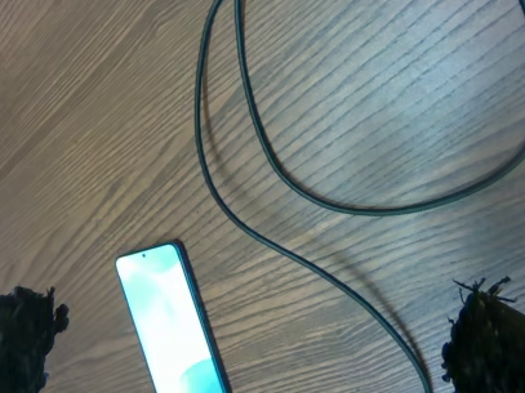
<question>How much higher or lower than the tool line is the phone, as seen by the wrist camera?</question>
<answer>Estimate: 219 mm down.</answer>
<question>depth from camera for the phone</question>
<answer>It's roughly 356 mm from the lens.</answer>
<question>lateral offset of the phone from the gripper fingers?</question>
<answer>Approximately 70 mm left.</answer>
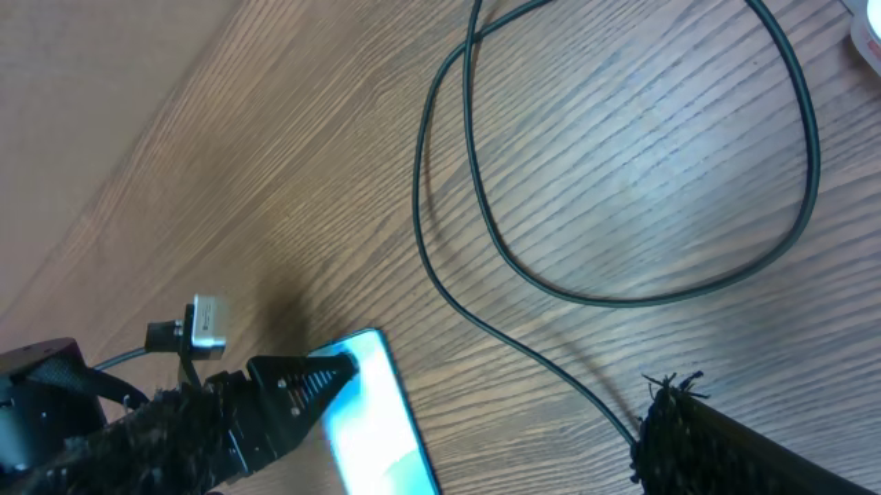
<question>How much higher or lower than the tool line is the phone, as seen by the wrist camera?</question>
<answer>Estimate: 215 mm down.</answer>
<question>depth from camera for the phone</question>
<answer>It's roughly 370 mm from the lens.</answer>
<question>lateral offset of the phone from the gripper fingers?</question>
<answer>Approximately 58 mm left.</answer>
